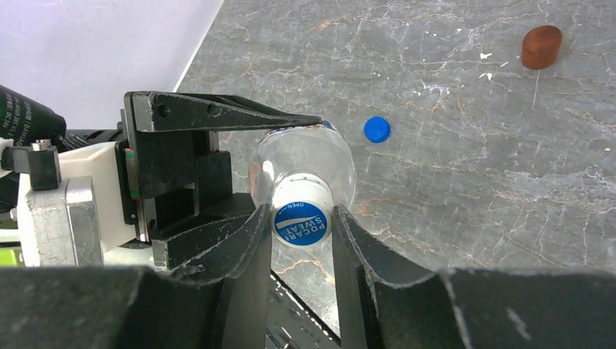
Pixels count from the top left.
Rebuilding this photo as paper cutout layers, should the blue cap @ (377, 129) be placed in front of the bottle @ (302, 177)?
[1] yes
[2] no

2

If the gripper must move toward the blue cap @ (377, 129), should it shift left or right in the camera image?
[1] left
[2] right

2

